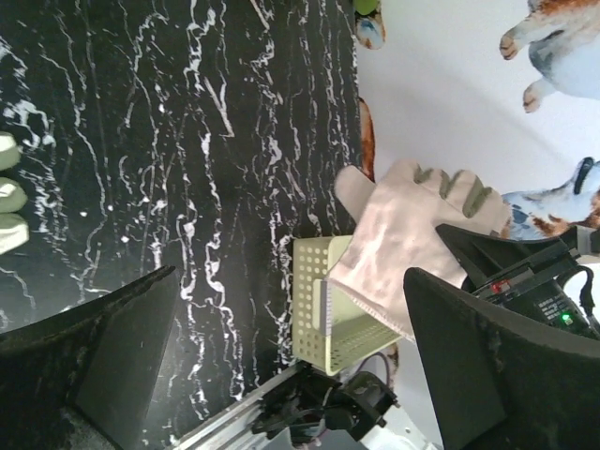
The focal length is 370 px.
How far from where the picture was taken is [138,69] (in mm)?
395

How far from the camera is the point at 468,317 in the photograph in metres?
0.095

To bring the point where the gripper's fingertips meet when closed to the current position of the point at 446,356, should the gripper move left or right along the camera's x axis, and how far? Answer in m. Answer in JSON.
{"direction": "right", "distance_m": 0.047}

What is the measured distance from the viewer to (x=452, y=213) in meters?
0.407

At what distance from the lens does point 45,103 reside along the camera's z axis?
33.1 cm

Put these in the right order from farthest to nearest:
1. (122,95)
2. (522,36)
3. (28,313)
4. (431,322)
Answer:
(522,36)
(122,95)
(28,313)
(431,322)

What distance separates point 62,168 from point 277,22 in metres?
0.386

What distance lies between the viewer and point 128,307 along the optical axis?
0.346 feet

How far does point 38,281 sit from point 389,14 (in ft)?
2.528

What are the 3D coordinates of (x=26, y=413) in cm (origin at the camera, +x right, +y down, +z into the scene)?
(-4.9, 3.4, 6.6)

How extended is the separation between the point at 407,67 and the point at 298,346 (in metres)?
0.583

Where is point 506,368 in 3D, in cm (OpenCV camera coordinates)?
(4.6, 3.0, 7.8)

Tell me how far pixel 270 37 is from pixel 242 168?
20.6 centimetres

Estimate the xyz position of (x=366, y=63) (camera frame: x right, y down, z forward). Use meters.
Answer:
(0.160, -0.360, 0.797)

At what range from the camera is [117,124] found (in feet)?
1.247

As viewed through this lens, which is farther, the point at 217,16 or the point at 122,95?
the point at 217,16

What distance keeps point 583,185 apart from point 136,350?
70.4 cm

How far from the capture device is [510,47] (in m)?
0.619

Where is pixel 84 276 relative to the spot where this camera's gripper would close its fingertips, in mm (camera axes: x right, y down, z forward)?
(-205, 29, 212)

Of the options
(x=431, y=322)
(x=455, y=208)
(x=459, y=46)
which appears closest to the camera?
(x=431, y=322)

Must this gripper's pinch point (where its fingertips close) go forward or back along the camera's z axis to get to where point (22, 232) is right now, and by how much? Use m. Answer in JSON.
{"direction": "forward", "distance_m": 0.163}

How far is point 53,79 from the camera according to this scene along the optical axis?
13.19 inches

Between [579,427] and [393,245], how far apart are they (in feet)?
1.129

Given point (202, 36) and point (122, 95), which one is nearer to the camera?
point (122, 95)

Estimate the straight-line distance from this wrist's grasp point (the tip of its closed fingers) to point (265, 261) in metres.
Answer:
0.405

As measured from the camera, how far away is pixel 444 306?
0.110m

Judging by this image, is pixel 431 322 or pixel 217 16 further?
pixel 217 16
